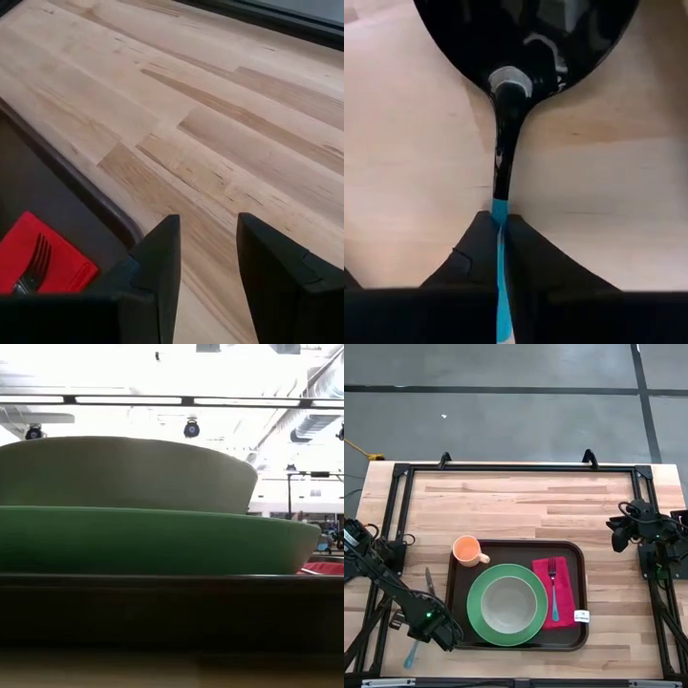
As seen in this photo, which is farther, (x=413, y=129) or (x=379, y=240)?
(x=379, y=240)

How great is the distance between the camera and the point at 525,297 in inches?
2.83

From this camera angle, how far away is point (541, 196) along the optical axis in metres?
0.08

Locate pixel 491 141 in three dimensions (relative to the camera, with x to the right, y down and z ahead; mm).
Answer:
(-6, -7, 74)

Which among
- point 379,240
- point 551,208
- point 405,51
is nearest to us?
point 405,51

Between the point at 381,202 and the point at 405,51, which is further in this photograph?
the point at 381,202

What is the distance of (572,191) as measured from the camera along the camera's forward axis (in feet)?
0.26

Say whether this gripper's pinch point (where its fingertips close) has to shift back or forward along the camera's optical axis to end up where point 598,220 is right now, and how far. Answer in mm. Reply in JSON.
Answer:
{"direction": "back", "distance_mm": 26}

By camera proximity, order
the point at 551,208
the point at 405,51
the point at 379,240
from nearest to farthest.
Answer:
the point at 405,51, the point at 551,208, the point at 379,240

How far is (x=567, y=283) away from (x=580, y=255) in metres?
0.03

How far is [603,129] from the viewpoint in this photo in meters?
0.07

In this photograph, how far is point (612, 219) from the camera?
82mm

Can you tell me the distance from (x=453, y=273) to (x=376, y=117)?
1.85 inches

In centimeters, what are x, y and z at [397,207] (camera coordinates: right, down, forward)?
(-4.1, 1.2, 10.1)

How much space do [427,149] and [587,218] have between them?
0.05 meters

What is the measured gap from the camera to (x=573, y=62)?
5.9 cm

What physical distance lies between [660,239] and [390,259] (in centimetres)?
10.0

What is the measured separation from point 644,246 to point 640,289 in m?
0.02

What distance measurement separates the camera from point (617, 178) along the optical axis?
75 millimetres

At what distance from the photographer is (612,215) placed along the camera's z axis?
3.21 inches

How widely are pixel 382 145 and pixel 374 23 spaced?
0.03 metres

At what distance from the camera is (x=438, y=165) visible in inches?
3.34

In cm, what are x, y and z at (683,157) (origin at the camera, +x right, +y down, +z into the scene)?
(3.4, -0.3, 6.8)

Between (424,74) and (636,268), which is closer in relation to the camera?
(424,74)

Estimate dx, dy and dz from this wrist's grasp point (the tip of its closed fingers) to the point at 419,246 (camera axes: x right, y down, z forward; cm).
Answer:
(-3.2, 0.8, 0.3)

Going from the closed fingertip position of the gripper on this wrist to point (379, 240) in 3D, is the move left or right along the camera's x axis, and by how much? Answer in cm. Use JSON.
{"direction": "left", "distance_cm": 5.0}

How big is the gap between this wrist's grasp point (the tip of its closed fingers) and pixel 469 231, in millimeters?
26
